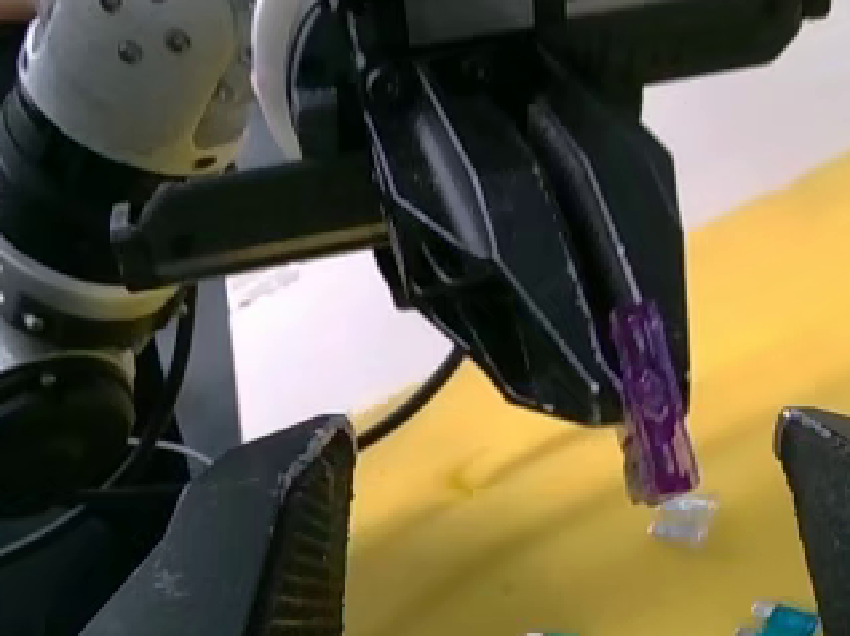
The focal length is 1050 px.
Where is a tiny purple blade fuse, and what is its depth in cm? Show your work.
Position in the image: (653, 428)
Endpoints: (633, 302), (666, 497)
Span in pixels = sqrt((666 - 633)^2 + (497 - 302)^2) = 198 px
Real span ≈ 2.0 cm
Depth = focal length * real span / span in pixels = 1050 * 2.0 / 198 = 10.6 cm
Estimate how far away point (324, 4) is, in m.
0.168
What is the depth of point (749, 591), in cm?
30.9
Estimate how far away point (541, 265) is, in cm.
11.6
